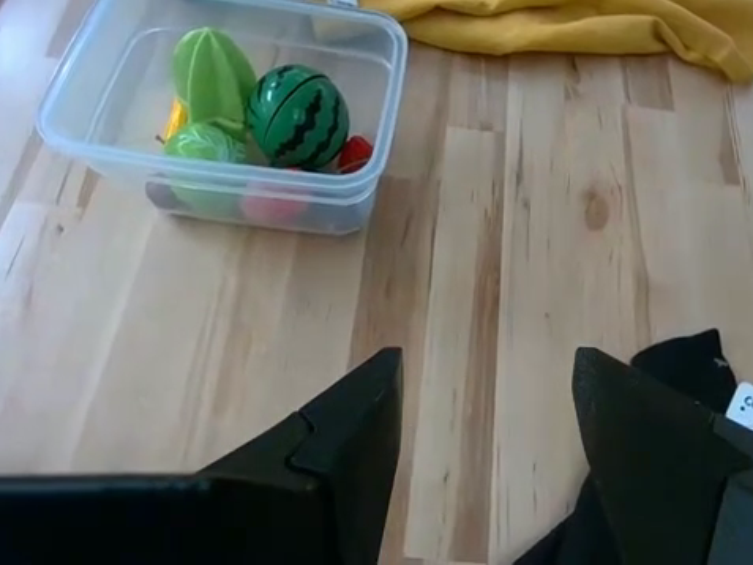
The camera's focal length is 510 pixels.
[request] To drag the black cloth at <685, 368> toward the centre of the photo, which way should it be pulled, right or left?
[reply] Left
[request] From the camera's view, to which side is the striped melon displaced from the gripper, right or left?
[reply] Left
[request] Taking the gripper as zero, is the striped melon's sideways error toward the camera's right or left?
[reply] Left
